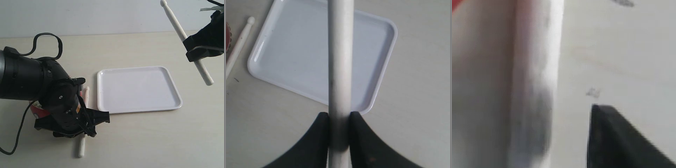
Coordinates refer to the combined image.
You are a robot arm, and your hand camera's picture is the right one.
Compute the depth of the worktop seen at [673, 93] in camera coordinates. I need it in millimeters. 148 mm from the camera.
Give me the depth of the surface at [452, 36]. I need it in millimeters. That's 130 mm.
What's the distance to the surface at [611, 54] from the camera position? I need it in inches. Somewhere near 5.5 in.
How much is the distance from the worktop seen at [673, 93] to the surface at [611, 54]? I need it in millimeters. approx 25 mm
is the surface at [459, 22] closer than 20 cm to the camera Yes.
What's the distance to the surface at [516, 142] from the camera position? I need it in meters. That's 0.145 m.
